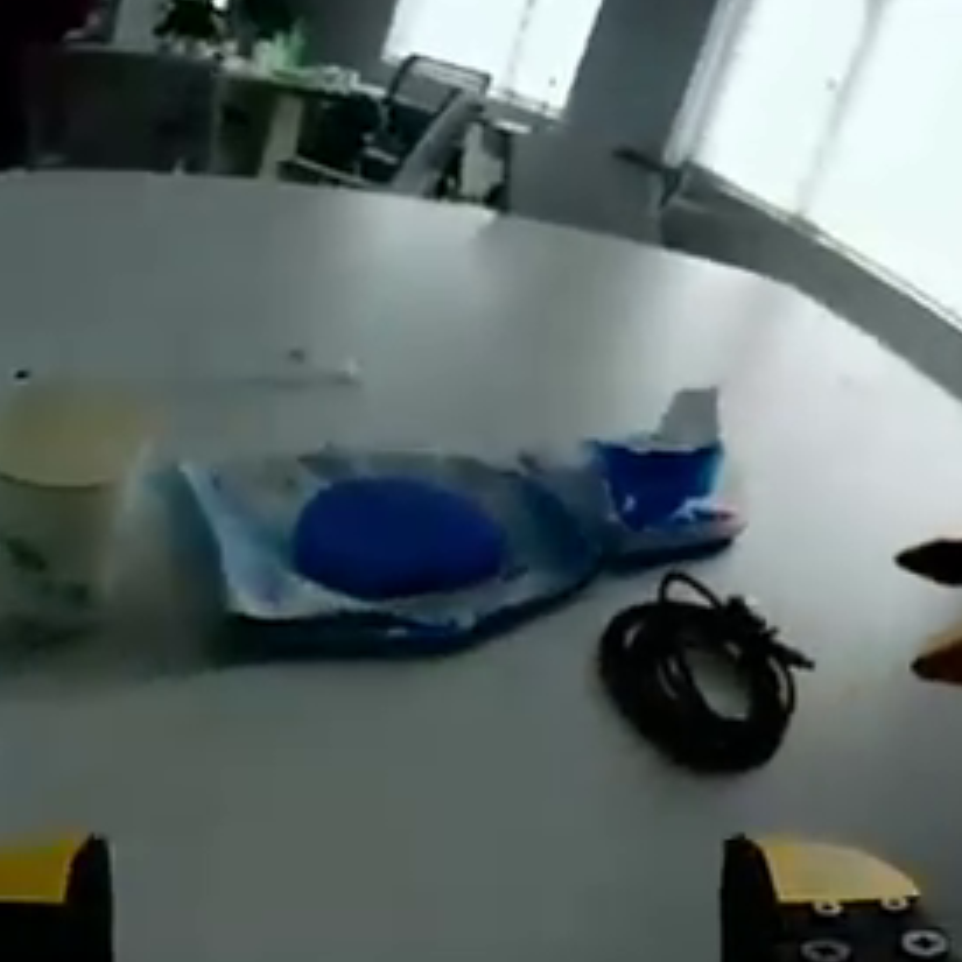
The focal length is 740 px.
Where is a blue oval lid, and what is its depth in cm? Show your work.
Pixel: (393, 543)
Opposite edges: (291, 542), (500, 531)
Span in the image = √((500 − 291)² + (542 − 531)²) = 209 px
Actual span ≈ 10.6 cm
Depth = focal length × actual span ÷ span in the image = 740 × 10.6 ÷ 209 = 37.5 cm
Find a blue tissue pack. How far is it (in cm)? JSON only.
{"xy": [662, 474], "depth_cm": 44.9}
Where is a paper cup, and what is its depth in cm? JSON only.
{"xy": [54, 487], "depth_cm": 24.0}
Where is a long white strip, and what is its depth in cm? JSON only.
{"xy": [152, 369], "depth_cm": 44.9}
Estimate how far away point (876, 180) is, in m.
2.034
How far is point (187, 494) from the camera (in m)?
0.365
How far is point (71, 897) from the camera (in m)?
0.075
